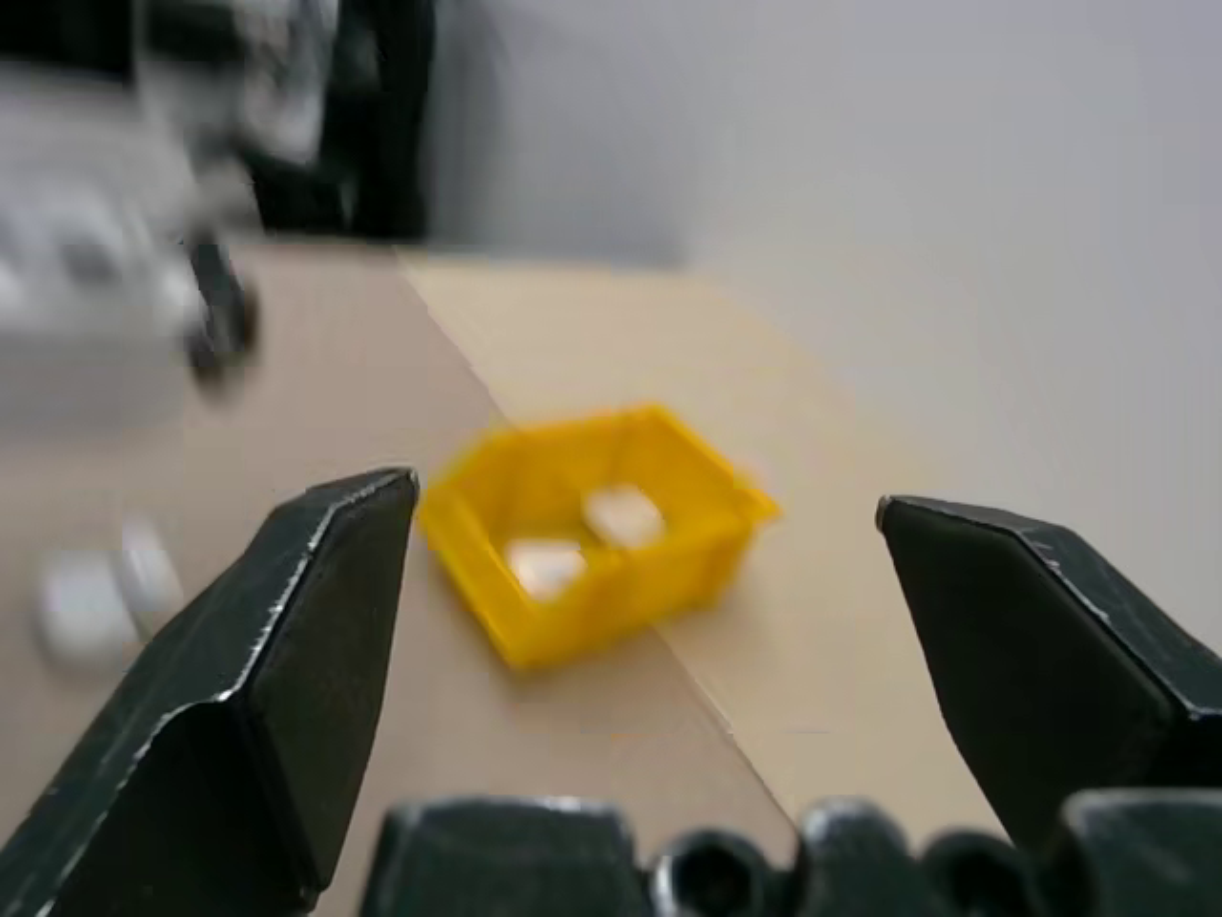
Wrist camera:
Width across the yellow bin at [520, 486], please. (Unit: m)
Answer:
For the yellow bin at [520, 486], the width is 0.122 m.
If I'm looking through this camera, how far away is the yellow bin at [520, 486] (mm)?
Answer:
The yellow bin at [520, 486] is at a depth of 431 mm.
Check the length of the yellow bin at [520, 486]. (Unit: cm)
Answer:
The estimate for the length of the yellow bin at [520, 486] is 17.6 cm.
